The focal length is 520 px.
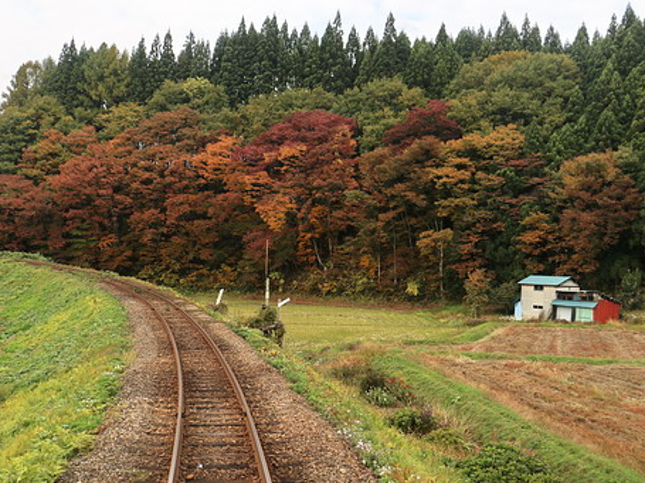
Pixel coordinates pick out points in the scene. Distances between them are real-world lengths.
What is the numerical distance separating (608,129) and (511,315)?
16991mm

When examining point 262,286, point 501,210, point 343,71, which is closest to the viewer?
point 501,210

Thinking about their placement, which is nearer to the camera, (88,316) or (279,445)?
(279,445)

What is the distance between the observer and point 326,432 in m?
9.66

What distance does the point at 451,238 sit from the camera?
1616 inches

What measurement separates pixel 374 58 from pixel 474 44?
21713mm

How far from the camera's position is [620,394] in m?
18.1

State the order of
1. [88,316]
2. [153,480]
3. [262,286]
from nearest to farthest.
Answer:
1. [153,480]
2. [88,316]
3. [262,286]

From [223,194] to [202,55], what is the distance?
129ft

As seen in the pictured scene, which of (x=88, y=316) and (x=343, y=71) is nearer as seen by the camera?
(x=88, y=316)

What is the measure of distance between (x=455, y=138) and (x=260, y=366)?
118 ft

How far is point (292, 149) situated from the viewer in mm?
46627

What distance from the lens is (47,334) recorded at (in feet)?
80.3

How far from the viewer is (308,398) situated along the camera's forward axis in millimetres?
11981

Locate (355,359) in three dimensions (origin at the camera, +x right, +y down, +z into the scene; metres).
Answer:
(1.35, 4.97, 21.94)

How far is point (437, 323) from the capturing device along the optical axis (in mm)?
36922

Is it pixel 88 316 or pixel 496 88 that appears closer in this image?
pixel 88 316

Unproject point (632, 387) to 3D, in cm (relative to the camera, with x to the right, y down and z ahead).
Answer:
(1118, 530, 1929)

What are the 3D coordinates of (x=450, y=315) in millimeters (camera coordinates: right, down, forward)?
(9496, 5564, 39554)

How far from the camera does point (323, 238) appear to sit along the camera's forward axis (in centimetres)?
4950

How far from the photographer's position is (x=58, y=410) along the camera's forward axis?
35.8 feet

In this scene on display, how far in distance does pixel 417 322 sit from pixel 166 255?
2653cm

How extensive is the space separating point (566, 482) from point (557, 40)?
8026 centimetres
